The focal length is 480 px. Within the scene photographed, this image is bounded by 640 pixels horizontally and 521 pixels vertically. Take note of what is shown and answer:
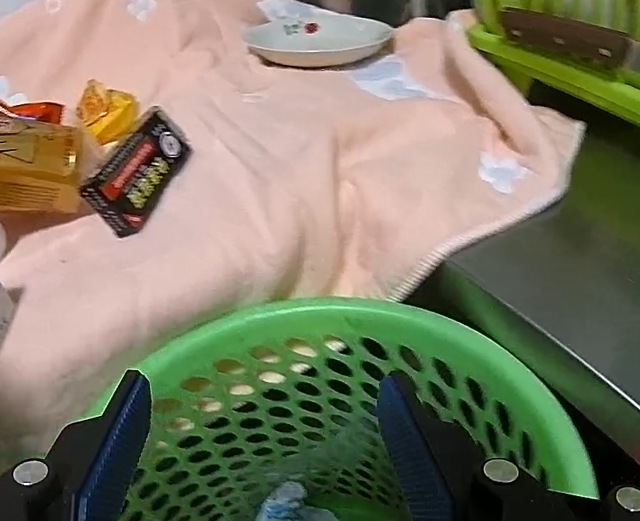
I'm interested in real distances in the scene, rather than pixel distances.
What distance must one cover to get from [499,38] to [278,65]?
253 mm

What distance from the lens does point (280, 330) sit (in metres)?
0.290

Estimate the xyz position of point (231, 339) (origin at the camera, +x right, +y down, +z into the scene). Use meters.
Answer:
(-0.052, 0.048, 0.282)

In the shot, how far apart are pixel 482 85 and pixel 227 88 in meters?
0.248

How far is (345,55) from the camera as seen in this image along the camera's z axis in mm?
499

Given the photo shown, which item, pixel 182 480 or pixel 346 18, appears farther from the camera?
pixel 346 18

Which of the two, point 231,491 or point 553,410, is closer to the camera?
point 553,410

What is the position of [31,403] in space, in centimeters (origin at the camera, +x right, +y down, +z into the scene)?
(-16.1, 8.2, 22.7)

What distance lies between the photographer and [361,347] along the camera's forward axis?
29.5 centimetres

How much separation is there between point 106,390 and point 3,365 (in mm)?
62

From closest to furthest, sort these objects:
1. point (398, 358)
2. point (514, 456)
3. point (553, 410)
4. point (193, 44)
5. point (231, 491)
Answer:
point (553, 410) → point (514, 456) → point (398, 358) → point (231, 491) → point (193, 44)

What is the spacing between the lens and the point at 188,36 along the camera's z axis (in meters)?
0.533

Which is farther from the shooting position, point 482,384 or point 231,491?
point 231,491

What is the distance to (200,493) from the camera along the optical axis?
12.38 inches

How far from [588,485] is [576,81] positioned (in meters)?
0.303

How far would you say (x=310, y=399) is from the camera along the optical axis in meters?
0.326

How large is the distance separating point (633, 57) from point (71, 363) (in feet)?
1.415

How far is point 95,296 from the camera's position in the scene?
25.5 cm

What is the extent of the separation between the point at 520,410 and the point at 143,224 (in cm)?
25.7

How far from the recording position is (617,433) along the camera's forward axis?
7.66 inches

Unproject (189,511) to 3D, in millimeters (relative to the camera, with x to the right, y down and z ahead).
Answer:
(-90, 183, 305)

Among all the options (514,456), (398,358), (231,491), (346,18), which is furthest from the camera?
(346,18)

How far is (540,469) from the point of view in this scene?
215mm
